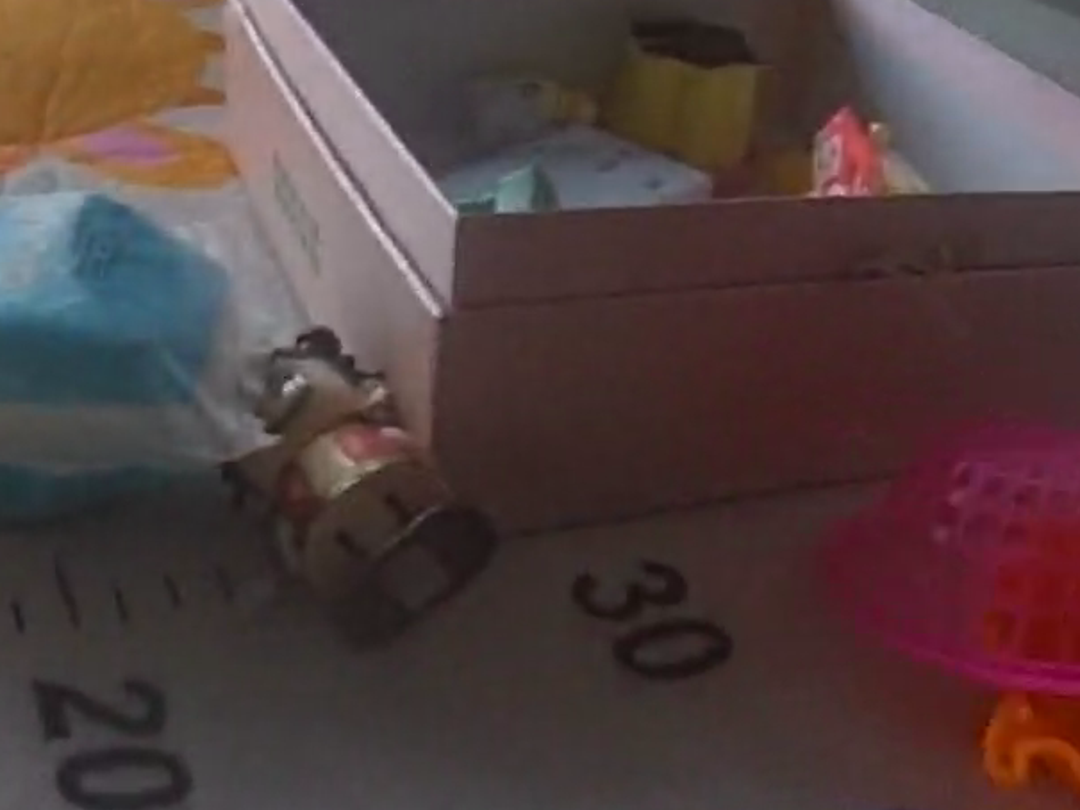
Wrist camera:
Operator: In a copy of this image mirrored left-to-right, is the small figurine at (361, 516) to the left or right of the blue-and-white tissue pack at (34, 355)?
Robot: left
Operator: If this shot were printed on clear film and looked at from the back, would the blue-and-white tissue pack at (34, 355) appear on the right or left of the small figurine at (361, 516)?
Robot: right
